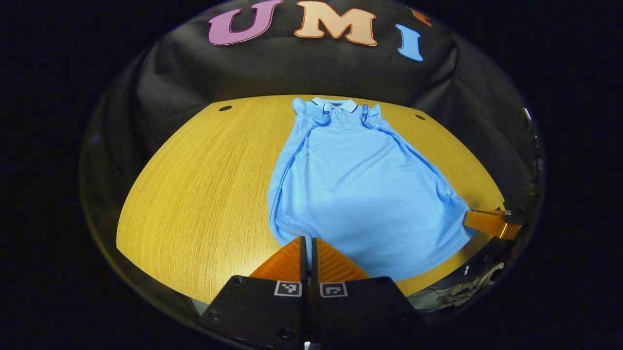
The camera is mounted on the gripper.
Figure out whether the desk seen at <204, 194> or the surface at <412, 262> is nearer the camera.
The surface at <412, 262>, it seems.
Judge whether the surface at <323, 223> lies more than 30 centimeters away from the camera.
no
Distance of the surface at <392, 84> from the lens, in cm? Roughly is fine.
About 50 centimeters.
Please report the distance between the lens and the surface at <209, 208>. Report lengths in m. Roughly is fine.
It's 0.19 meters away.
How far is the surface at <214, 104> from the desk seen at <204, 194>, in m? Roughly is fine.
0.56 meters
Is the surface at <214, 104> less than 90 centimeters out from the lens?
yes
